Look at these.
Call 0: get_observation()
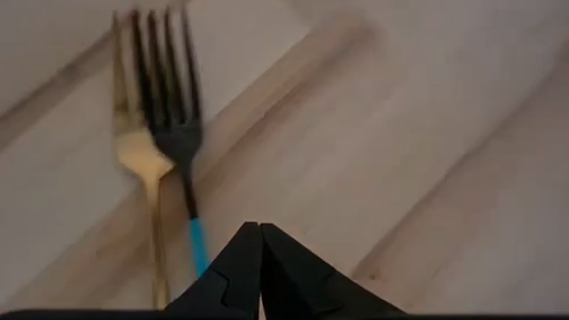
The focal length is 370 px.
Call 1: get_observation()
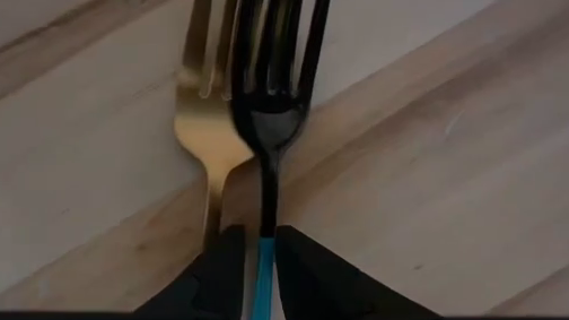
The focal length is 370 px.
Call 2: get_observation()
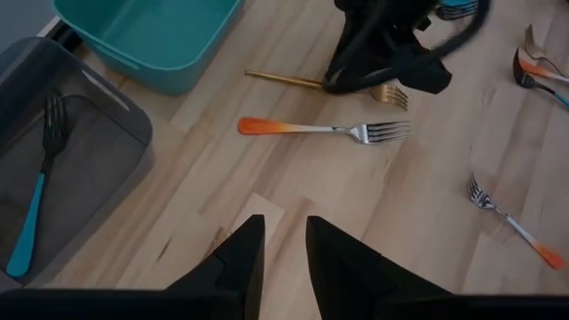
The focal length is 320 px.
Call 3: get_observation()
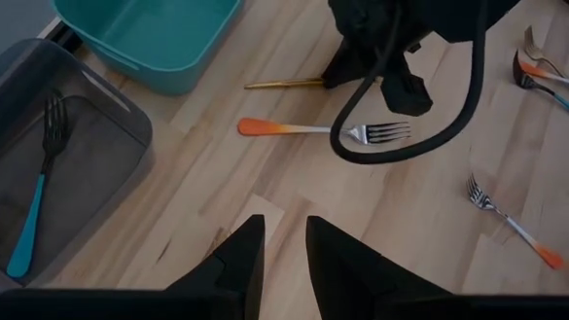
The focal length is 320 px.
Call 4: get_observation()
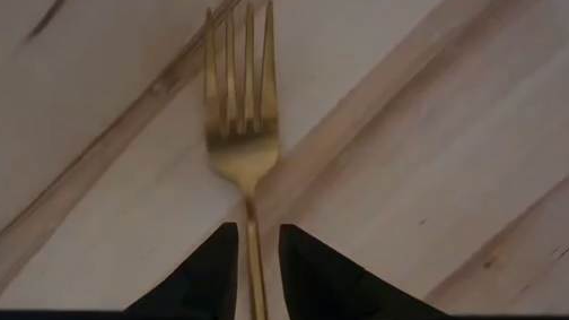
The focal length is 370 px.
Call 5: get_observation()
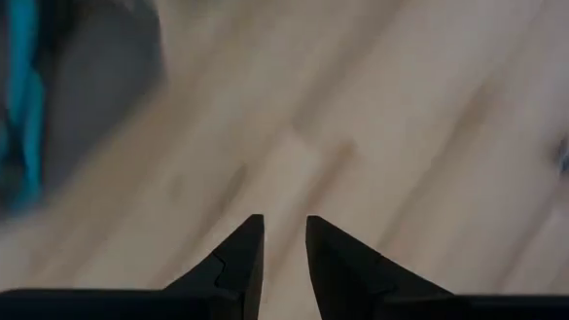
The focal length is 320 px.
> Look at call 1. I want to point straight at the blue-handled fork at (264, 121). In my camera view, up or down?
Shift up, then it points at the blue-handled fork at (264, 121).
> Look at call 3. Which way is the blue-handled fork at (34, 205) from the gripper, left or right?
Going by the photo, left.
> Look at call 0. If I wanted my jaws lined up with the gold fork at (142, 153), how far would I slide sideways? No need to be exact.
Best guess: 4 cm to the left.
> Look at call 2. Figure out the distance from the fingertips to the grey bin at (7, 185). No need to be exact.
About 32 cm from the grey bin at (7, 185).
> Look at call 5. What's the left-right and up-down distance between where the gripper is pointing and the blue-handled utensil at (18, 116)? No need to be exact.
That's 21 cm to the left and 2 cm up.
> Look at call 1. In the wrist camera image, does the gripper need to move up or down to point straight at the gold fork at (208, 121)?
The gripper should go up.
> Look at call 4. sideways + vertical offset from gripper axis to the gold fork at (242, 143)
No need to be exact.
The move is 1 cm to the left and 2 cm up.
